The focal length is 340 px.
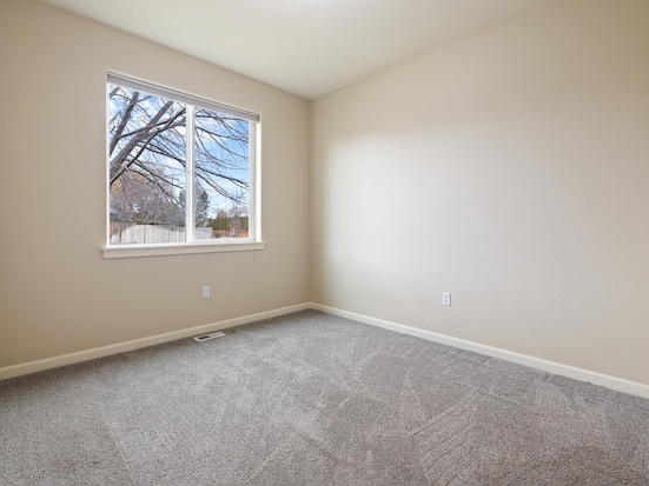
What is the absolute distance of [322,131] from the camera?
412 centimetres

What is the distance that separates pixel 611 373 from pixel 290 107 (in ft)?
12.6

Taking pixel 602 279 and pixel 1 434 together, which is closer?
pixel 1 434

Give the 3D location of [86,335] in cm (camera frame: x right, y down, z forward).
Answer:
(-187, 73, 262)

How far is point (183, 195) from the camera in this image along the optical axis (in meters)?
3.28

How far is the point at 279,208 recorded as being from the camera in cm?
399

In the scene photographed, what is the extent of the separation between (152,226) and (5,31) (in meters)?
1.64

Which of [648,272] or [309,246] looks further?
[309,246]

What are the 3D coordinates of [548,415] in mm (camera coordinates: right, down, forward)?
(1239, 960, 1897)

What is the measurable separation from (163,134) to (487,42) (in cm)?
292

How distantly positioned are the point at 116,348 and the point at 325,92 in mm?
3423

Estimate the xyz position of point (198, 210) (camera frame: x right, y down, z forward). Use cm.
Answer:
(-128, -34, 340)

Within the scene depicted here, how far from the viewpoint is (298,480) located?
1.39 meters

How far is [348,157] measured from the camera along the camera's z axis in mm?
3824

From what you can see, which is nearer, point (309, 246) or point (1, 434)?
point (1, 434)

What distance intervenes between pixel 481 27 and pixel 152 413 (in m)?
3.60

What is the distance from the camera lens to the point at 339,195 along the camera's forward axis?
3931 millimetres

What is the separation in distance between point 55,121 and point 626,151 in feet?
12.9

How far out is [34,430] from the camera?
1707mm

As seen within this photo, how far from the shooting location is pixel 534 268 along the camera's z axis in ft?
8.31

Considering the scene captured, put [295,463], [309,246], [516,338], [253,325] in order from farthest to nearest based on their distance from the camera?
[309,246], [253,325], [516,338], [295,463]

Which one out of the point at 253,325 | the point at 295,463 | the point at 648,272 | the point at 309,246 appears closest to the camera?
the point at 295,463

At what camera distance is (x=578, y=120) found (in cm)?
232
